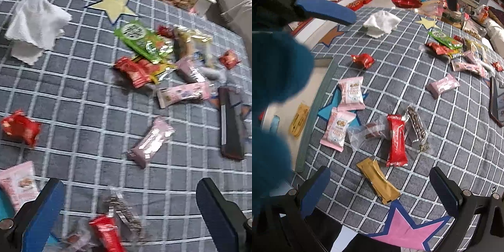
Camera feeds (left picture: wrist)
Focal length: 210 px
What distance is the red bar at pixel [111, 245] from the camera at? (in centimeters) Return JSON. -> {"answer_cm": 24.7}
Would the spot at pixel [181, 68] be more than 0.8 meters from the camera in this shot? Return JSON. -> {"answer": false}
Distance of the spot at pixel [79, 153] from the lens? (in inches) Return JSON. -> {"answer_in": 11.7}
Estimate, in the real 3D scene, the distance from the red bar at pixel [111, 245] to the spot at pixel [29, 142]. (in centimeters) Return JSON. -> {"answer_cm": 17.5}
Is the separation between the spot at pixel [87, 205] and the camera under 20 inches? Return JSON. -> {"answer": true}
